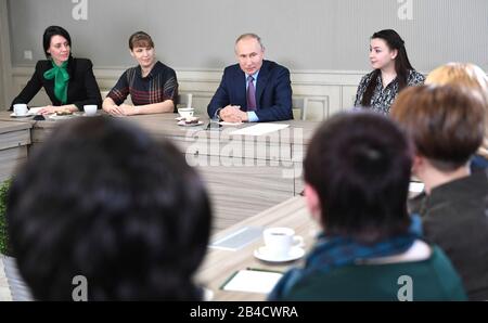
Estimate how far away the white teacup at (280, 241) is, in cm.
159.3
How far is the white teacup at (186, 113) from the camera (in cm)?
383.4
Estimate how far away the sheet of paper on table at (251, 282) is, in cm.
147.1
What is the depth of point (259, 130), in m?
3.572
